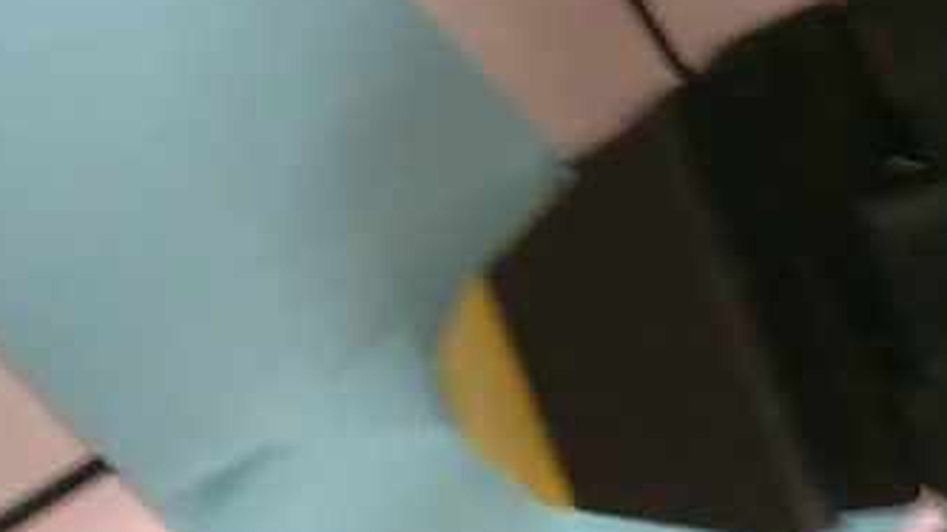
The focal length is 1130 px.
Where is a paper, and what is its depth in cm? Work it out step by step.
Position in the image: (137, 100)
Edge pixels: (148, 497), (533, 134)
Apparent size = √((533 − 148)² + (497 − 134)²) = 529 px
Actual size ≈ 9.3 cm
Distance from the camera = focal length × actual size ÷ apparent size = 1130 × 9.3 ÷ 529 = 19.9 cm
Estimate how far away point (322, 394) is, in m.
0.19
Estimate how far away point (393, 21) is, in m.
0.21
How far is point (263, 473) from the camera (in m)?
0.18
